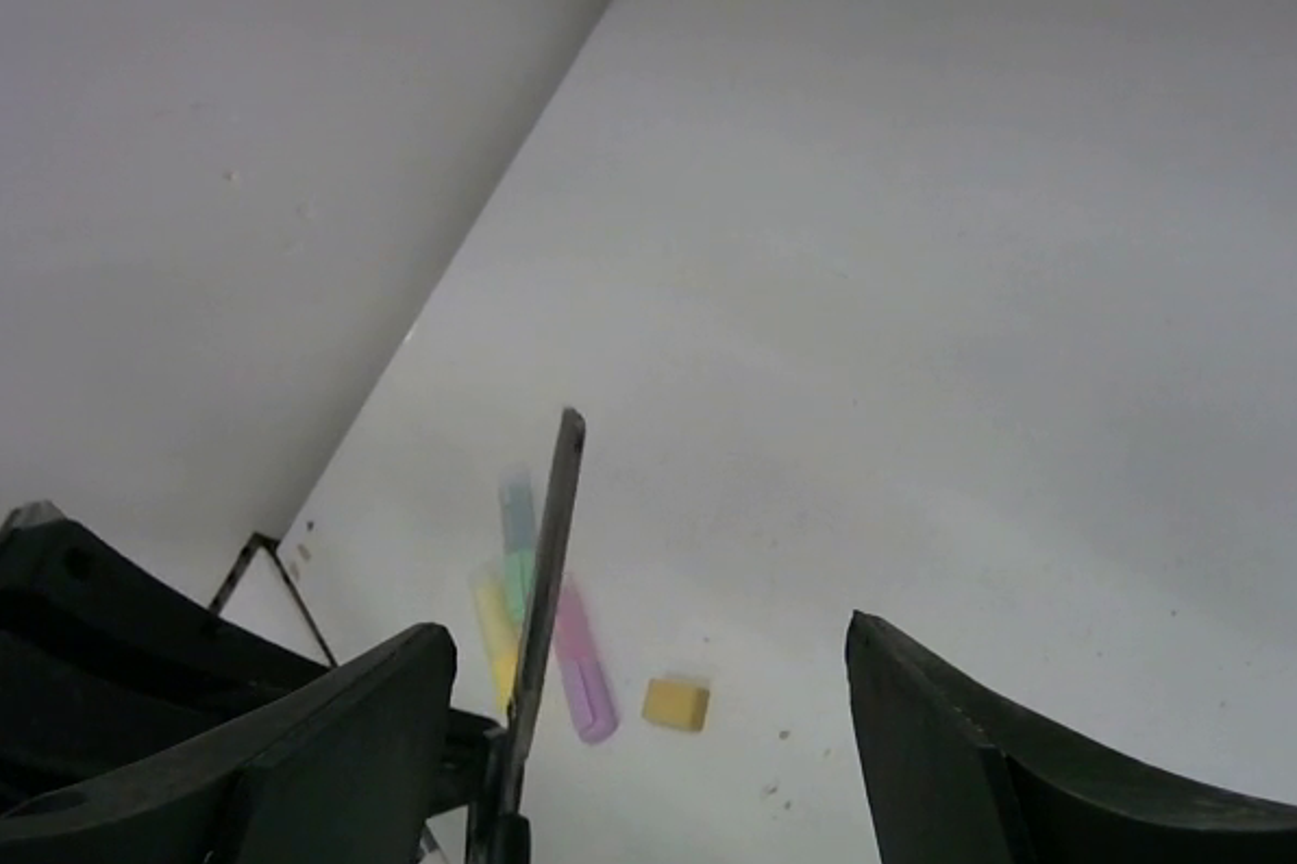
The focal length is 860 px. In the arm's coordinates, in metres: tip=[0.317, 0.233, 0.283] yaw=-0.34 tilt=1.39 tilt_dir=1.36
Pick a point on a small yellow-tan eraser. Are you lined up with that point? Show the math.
Small yellow-tan eraser: at (677, 706)
Where the gripper would land if lowered vertically: (1049, 817)
Error right in the picture: about -0.170 m
Error up in the picture: about 0.072 m
Picture right, in the arm's axes = (cos(yaw), sin(yaw)) = (cos(-0.34), sin(-0.34)) = (0.943, -0.333)
Picture up, in the arm's axes = (-sin(yaw), cos(yaw)) = (0.333, 0.943)
Move = error right * picture right + error up * picture up = -0.170 * (0.943, -0.333) + 0.072 * (0.333, 0.943) = (-0.136, 0.125) m
New position = tip + move = (0.317, 0.233) + (-0.136, 0.125) = (0.181, 0.358) m
Distance to move = sqrt((-0.136)^2 + 0.125^2) = 0.185 m
Lined up (within 0.02 m)? 0.185 >= 0.02, so no
